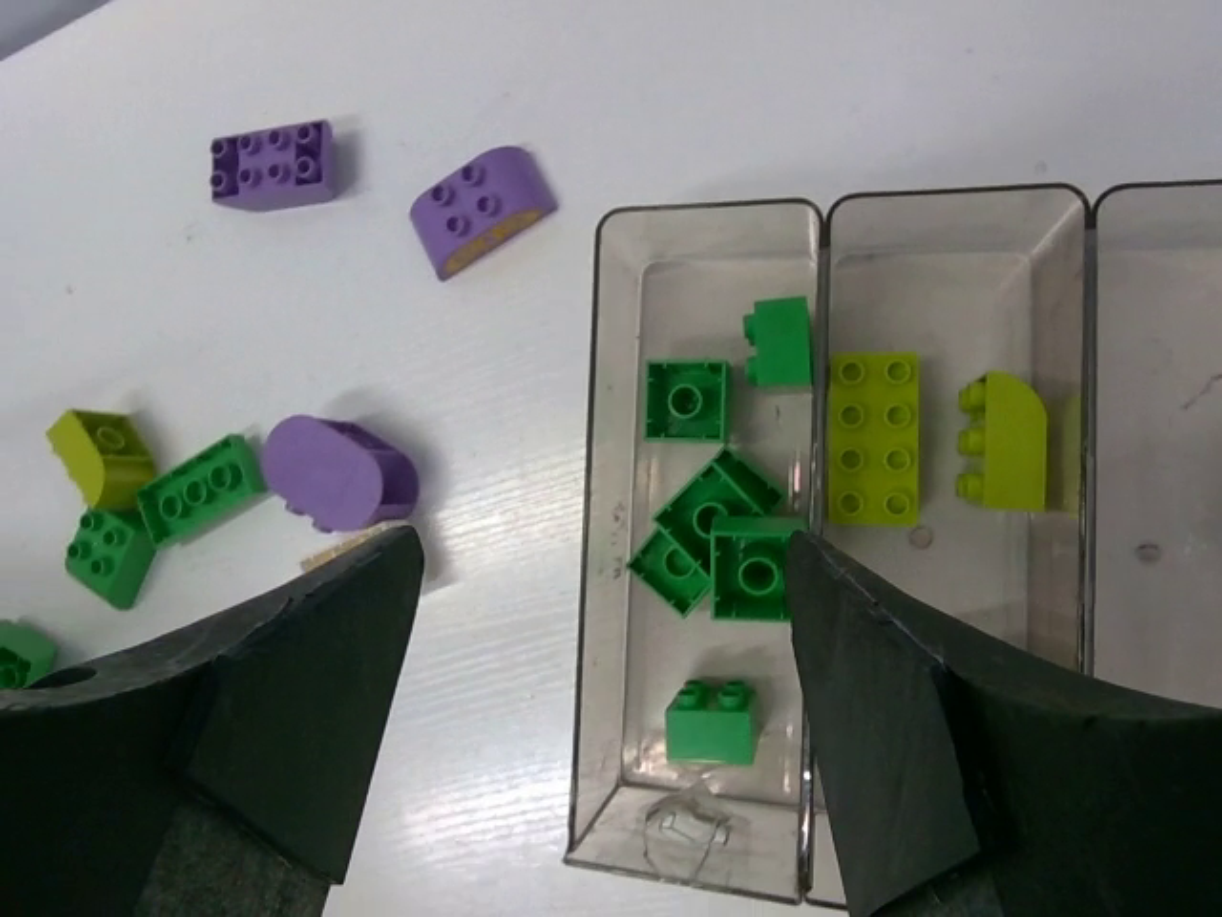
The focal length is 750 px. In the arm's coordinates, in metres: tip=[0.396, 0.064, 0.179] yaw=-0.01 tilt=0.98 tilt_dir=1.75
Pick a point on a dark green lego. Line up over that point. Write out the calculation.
Dark green lego: pixel (684, 390)
Spot straight below the gripper: (705, 534)
Gap right in the picture ≈ -0.014 m
Gap up in the picture ≈ 0.055 m
Picture right, in the arm's axes = (cos(yaw), sin(yaw)) = (cos(-0.01), sin(-0.01)) = (1.000, -0.010)
Picture up, in the arm's axes = (-sin(yaw), cos(yaw)) = (0.010, 1.000)
Move = gap right × picture right + gap up × picture up = -0.014 × (1.000, -0.010) + 0.055 × (0.010, 1.000) = (-0.013, 0.055) m
Goal = tip + move = (0.396, 0.064) + (-0.013, 0.055) = (0.383, 0.119) m
Distance to move = √((-0.013)² + 0.055²) = 0.057 m
Lined up already (within 0.02 m)? 0.057 ≥ 0.02, so no
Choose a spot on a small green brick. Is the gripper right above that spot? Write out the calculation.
Small green brick: pixel (111, 549)
Spot straight below the gripper: (705, 534)
Gap right in the picture ≈ -0.296 m
Gap up in the picture ≈ -0.011 m
Picture right, in the arm's axes = (cos(yaw), sin(yaw)) = (cos(-0.01), sin(-0.01)) = (1.000, -0.010)
Picture up, in the arm's axes = (-sin(yaw), cos(yaw)) = (0.010, 1.000)
Move = gap right × picture right + gap up × picture up = -0.296 × (1.000, -0.010) + (-0.011) × (0.010, 1.000) = (-0.296, -0.008) m
Goal = tip + move = (0.396, 0.064) + (-0.296, -0.008) = (0.100, 0.056) m
Distance to move = √((-0.296)² + (-0.008)²) = 0.296 m
Lined up (within 0.02 m)? 0.296 ≥ 0.02, so no
